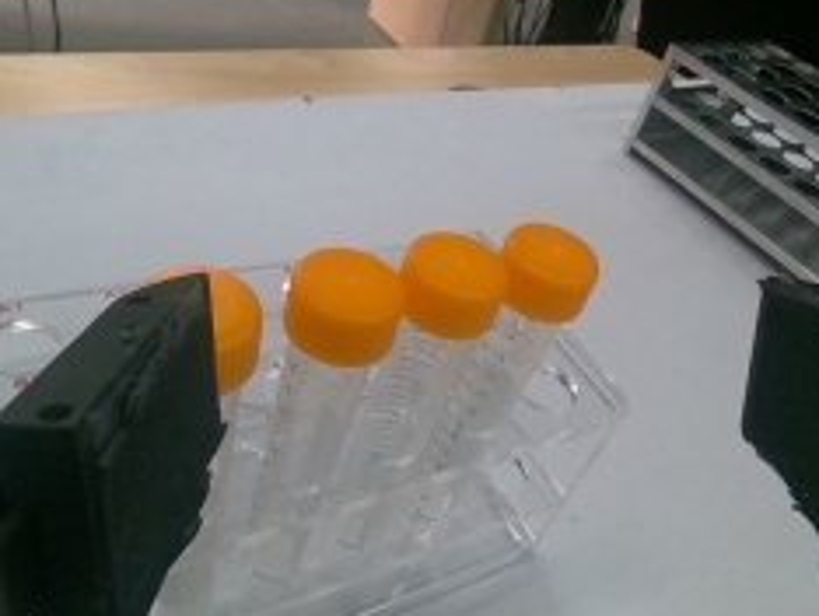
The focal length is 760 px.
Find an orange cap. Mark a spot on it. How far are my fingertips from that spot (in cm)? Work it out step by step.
Where the fingertips would meet: at (473, 325), depth ~ 11.2 cm
Orange cap: at (341, 316), depth ~ 12.9 cm
Forward = object depth - fingertip depth = 12.9 - 11.2 = 1.7 cm
Right of the fingertips ~ -2.1 cm
Down from the fingertips ~ -0.1 cm
Distance = sqrt(forward**2 + right**2 + down**2) = sqrt(1.7**2 + (-2.1)**2 + (-0.1)**2) = 2.7 cm
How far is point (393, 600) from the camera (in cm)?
22.4
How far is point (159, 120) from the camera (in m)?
0.383
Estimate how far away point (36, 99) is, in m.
0.407
